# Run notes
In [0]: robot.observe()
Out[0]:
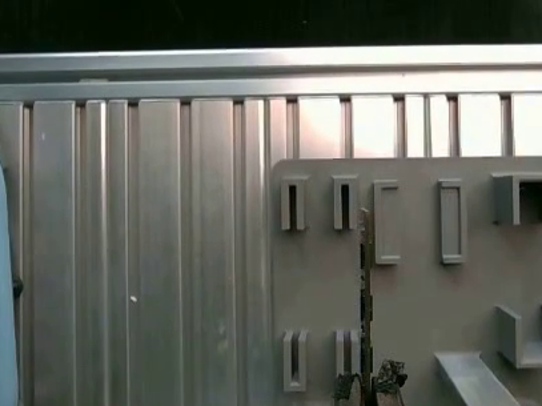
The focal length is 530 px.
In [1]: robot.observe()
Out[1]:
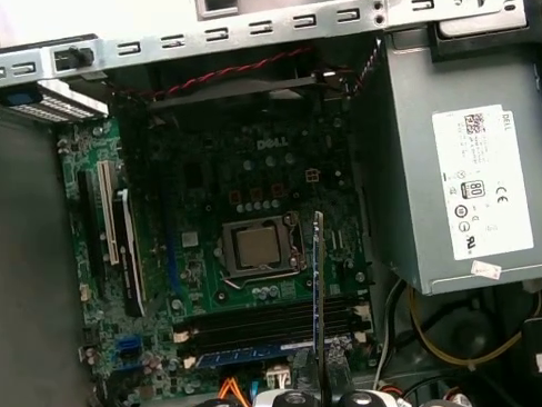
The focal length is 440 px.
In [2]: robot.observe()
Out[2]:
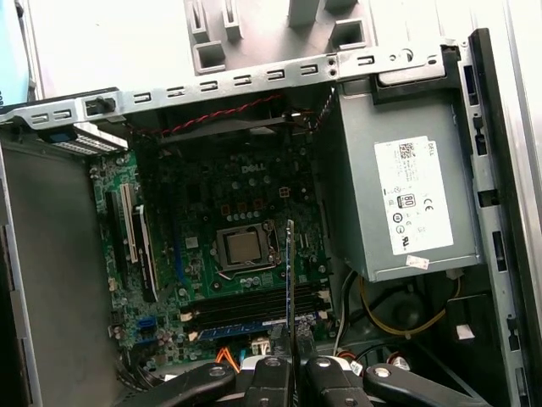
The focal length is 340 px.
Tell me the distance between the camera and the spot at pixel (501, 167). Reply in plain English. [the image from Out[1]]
The distance from the camera to the spot at pixel (501, 167) is 0.22 m.

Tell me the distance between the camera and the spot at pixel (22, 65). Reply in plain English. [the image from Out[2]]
The depth at the spot at pixel (22, 65) is 0.36 m.

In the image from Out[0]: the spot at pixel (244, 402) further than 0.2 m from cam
Yes

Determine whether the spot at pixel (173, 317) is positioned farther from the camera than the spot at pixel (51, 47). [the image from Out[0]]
No

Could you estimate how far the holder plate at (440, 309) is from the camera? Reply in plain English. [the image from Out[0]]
The camera is separated from the holder plate at (440, 309) by 0.37 m.

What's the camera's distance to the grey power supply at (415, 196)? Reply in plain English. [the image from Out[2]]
The grey power supply at (415, 196) is at a depth of 0.23 m.

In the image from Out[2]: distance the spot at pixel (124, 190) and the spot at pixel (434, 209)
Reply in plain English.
The segment joining the spot at pixel (124, 190) and the spot at pixel (434, 209) has a length of 0.30 m.

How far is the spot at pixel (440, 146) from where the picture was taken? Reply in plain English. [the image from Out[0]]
The distance between the lens and the spot at pixel (440, 146) is 0.38 m.

